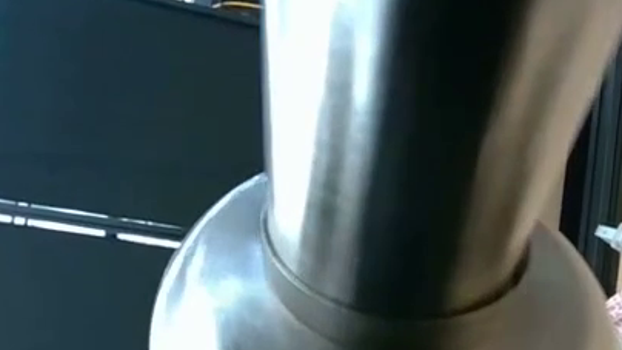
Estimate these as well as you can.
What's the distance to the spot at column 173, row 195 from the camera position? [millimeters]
1118 millimeters

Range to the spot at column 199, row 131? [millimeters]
1129 millimeters

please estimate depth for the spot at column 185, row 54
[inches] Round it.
44 inches

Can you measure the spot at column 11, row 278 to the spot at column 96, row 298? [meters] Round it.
0.19 meters

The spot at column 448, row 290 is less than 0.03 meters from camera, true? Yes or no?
No

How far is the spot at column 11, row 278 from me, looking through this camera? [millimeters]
1070 millimeters

